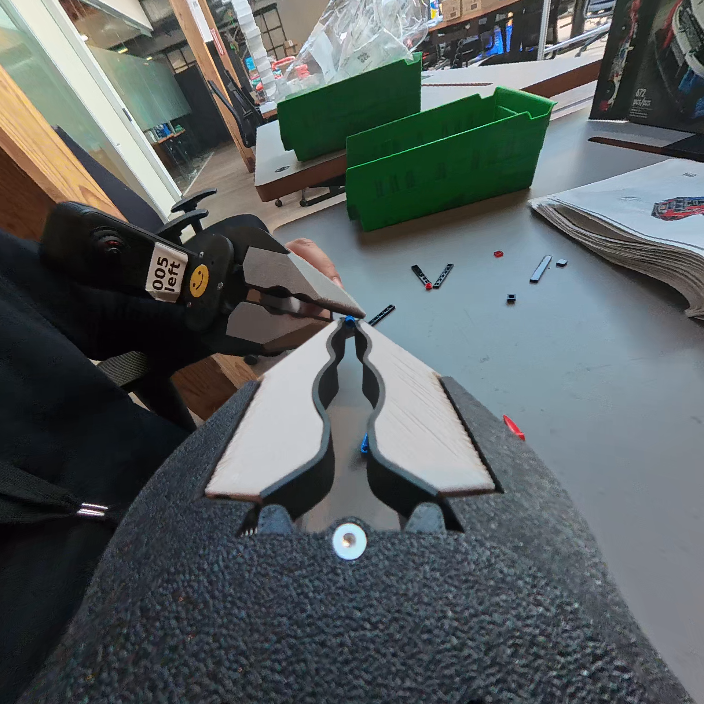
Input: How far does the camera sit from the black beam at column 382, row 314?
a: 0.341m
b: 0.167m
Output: a
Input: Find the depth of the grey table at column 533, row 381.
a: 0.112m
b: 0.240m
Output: b
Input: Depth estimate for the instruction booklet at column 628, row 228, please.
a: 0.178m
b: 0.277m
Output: b
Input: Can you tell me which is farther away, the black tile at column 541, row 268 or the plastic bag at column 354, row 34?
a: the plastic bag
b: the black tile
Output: a
